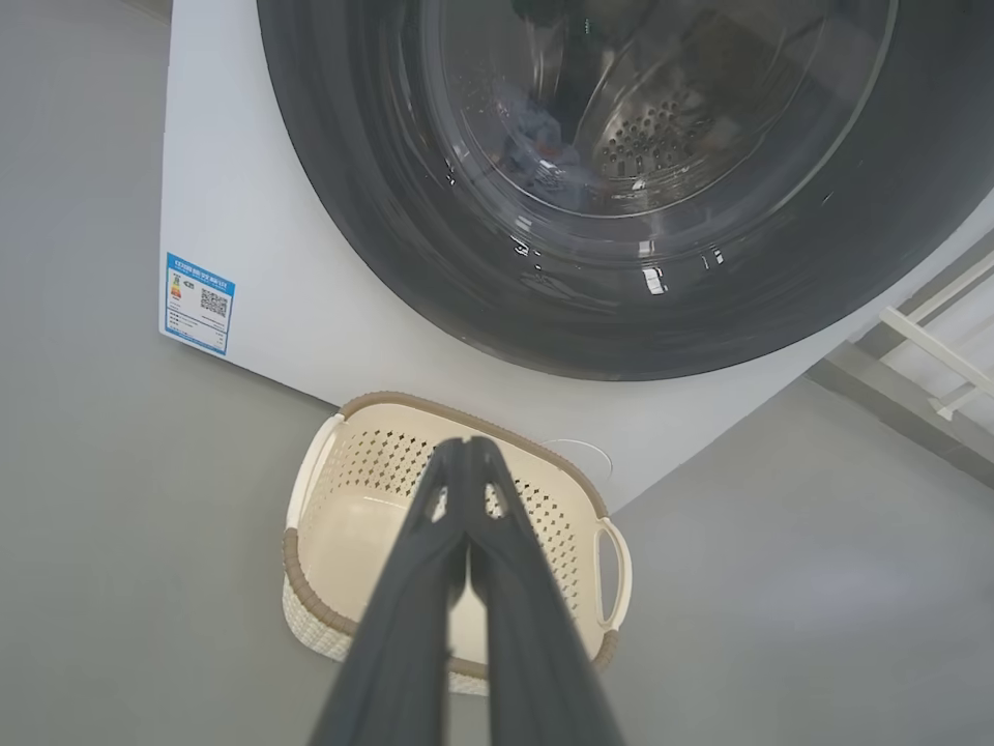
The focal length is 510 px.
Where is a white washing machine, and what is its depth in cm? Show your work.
Location: (548, 213)
Endpoints: (159, 254), (957, 254)
Size in the image = 957 − 159 = 798 px
Actual size ≈ 64.1 cm
Depth = focal length × actual size / size in the image = 510 × 64.1 / 798 = 41.0 cm
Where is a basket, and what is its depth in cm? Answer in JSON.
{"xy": [378, 438], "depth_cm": 47.9}
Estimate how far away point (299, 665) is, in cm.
40.1
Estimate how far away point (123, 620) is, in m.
0.37
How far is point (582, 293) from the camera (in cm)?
38.3
